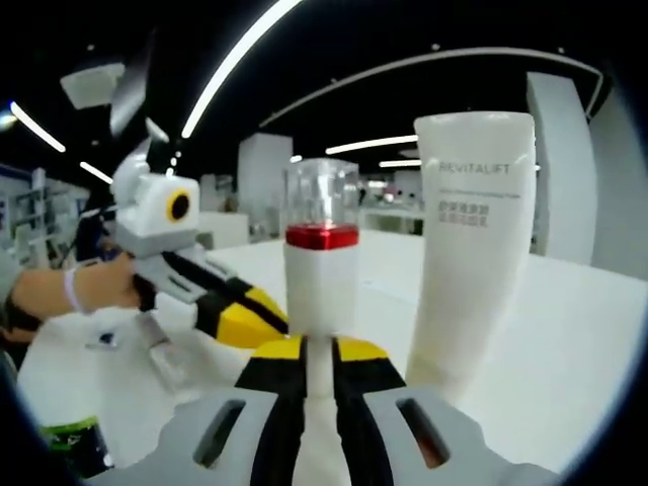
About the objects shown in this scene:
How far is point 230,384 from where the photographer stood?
5.48 inches

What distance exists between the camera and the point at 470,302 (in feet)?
0.23

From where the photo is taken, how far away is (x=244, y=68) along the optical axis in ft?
7.25

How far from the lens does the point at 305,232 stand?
10.3 centimetres

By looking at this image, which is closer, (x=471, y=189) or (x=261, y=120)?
(x=471, y=189)

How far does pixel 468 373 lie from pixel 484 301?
0.04 m

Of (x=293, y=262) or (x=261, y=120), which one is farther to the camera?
(x=261, y=120)

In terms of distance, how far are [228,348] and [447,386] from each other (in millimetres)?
198

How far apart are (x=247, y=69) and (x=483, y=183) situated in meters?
3.55

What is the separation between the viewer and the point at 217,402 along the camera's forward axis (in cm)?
5.0

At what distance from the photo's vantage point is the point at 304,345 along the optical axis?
3.81 inches

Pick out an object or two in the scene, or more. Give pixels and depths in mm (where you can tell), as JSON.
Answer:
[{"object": "tall white tube marked REVITALIFT", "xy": [471, 253], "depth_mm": 69}, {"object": "packet", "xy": [71, 440]}]

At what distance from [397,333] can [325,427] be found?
0.14m

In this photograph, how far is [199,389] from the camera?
0.414 feet

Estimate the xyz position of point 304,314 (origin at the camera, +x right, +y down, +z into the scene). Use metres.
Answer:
(-0.009, 0.038, 0.110)

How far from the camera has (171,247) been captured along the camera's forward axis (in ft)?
0.52

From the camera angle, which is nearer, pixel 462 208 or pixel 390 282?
pixel 462 208

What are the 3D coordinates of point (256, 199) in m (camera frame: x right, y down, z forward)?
(-1.367, -0.909, 4.336)
